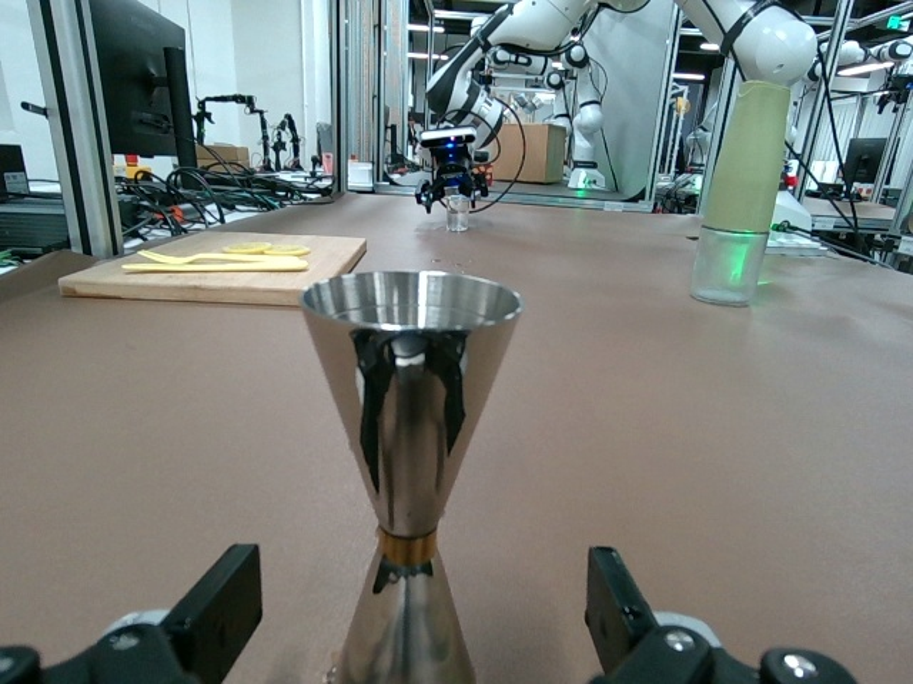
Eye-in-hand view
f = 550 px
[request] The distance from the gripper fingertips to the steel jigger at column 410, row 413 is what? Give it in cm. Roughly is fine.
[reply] The Euclidean distance from the gripper fingertips to the steel jigger at column 410, row 413 is 8 centimetres.
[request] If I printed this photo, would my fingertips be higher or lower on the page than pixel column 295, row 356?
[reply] The fingertips are lower in the photo.
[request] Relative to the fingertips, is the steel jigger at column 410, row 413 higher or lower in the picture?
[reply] In the picture, the steel jigger at column 410, row 413 appears higher than the fingertips.
